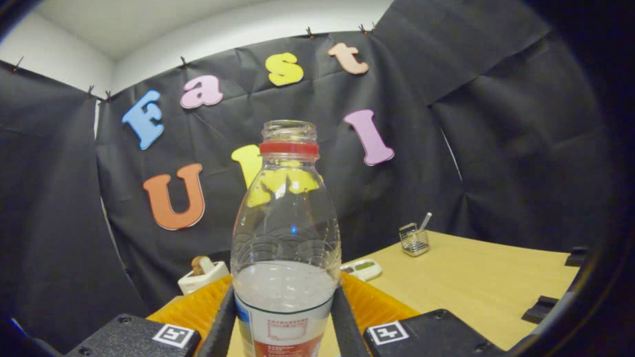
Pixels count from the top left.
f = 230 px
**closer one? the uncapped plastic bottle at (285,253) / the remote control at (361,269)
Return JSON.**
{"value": "uncapped plastic bottle"}

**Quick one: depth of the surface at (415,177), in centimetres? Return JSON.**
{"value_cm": 100.6}

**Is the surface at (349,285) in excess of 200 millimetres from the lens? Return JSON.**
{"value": false}

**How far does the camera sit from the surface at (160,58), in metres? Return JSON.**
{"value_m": 1.030}

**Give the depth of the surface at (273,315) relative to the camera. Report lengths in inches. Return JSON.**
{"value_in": 3.5}

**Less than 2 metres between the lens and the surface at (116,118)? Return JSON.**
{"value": true}

